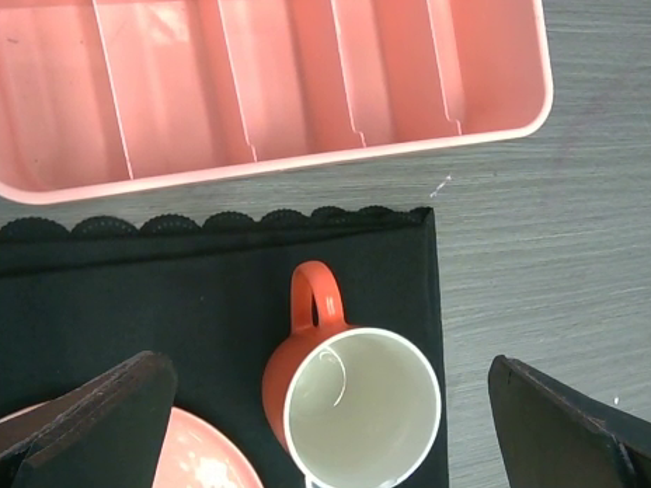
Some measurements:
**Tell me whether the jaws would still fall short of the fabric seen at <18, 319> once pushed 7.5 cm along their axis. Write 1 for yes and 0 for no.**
1

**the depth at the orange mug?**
35.2 cm.

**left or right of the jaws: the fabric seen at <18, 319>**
Left.

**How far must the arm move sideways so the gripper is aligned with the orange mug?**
Right: 1.0 cm.

